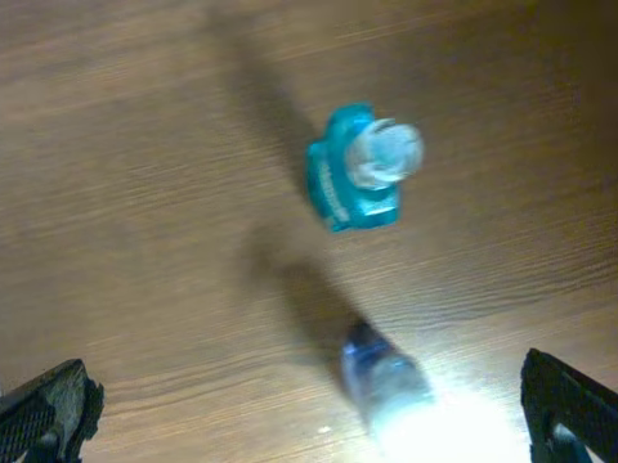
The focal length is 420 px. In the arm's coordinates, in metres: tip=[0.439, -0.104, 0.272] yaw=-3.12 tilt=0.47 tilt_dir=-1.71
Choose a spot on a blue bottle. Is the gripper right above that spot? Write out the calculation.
Blue bottle: pixel (365, 156)
Where the gripper would land: (264, 280)
Gap right in the image ≈ 0.049 m
Gap up in the image ≈ 0.079 m
Image right, in the arm's axes = (cos(yaw), sin(yaw)) = (cos(-3.12), sin(-3.12)) = (-1.000, -0.022)
Image up, in the arm's axes = (-sin(yaw), cos(yaw)) = (0.022, -1.000)
Move = gap right × image right + gap up × image up = 0.049 × (-1.000, -0.022) + 0.079 × (0.022, -1.000) = (-0.047, -0.080) m
Target = tip + move = (0.439, -0.104) + (-0.047, -0.080) = (0.392, -0.184) m
Distance to move = √((-0.047)² + (-0.080)²) = 0.093 m
Lined up (within 0.02 m)? 0.093 ≥ 0.02, so no
